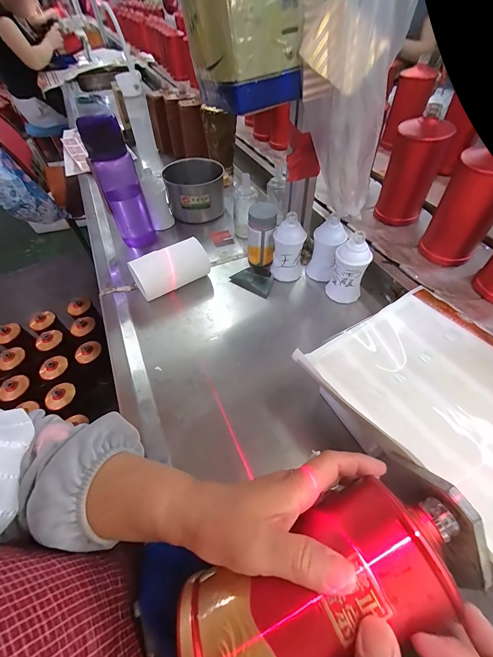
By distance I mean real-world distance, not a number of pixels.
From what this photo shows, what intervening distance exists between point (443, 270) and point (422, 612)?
503mm

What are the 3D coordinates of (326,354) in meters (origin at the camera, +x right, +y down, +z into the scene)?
(0.098, 0.032, 0.349)

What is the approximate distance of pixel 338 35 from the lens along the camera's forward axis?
0.983 ft

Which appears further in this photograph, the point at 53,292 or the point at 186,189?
the point at 53,292

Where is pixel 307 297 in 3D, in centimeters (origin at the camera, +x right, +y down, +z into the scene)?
(11.2, -5.8, 52.3)

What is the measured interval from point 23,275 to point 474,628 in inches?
73.49

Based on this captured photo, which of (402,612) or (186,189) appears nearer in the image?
(402,612)

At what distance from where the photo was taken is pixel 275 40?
0.991ft

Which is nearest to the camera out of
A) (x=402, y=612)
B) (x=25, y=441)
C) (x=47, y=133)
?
(x=402, y=612)

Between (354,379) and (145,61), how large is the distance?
2.214 meters

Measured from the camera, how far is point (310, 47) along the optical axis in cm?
30.8

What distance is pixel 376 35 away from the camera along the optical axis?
0.288 metres

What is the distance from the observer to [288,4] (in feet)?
0.928

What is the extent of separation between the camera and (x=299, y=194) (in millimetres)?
507

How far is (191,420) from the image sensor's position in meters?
0.372

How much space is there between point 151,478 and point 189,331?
262mm

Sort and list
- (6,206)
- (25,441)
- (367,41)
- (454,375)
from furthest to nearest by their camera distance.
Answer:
(6,206) → (454,375) → (367,41) → (25,441)

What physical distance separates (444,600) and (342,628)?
61 millimetres

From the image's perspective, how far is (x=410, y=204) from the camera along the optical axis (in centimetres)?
56.2

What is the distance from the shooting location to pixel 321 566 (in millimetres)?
163

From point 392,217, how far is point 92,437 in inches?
25.37

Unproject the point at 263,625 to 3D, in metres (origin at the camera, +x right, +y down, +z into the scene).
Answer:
(0.010, 0.173, 0.164)

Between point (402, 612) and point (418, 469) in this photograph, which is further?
point (418, 469)
